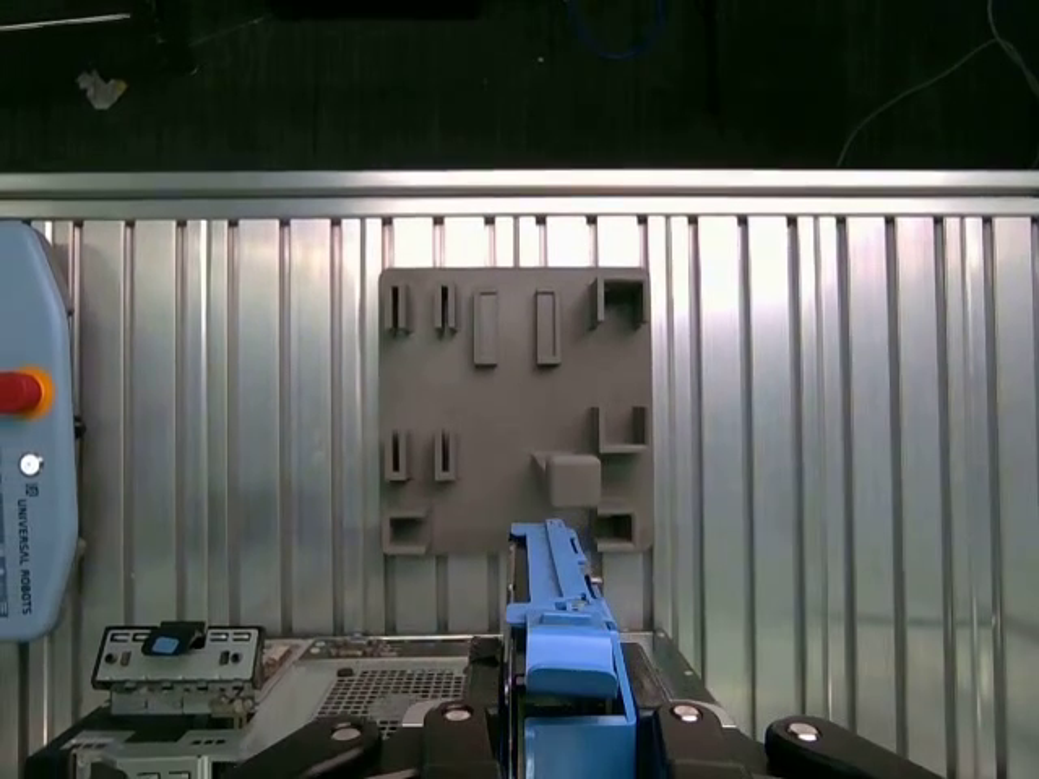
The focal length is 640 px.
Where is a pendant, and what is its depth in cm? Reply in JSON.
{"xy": [25, 471], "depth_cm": 44.0}
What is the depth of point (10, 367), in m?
0.442
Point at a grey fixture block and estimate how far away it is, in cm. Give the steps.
Location: (512, 406)
Edge pixels: (379, 419), (650, 419)
Size in pixels = 650 - 379 = 271 px
True size ≈ 20.0 cm
Distance from the camera = focal length × true size / size in pixels = 640 × 20.0 / 271 = 47.2 cm
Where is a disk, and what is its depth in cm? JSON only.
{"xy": [562, 624], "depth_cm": 13.8}
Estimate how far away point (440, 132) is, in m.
1.320
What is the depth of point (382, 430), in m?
0.483
